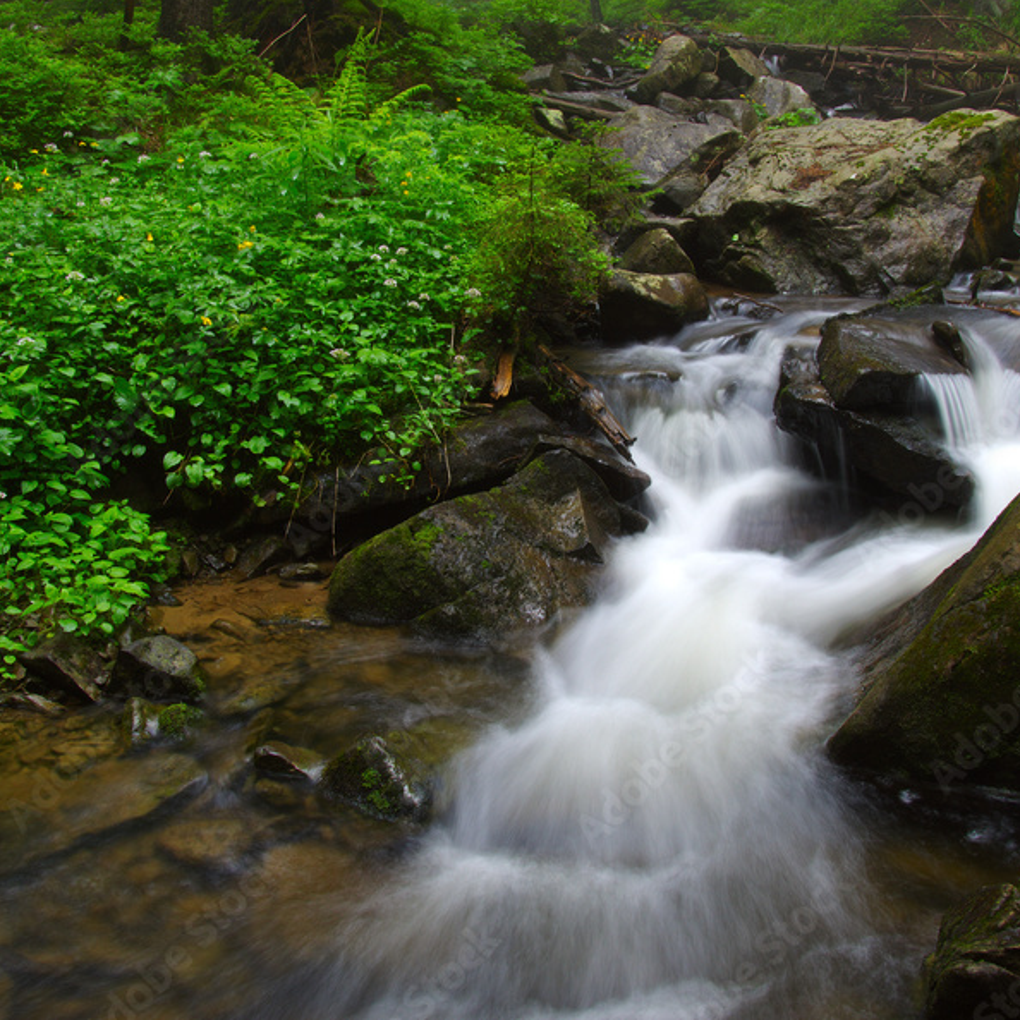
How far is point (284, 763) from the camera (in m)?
3.887
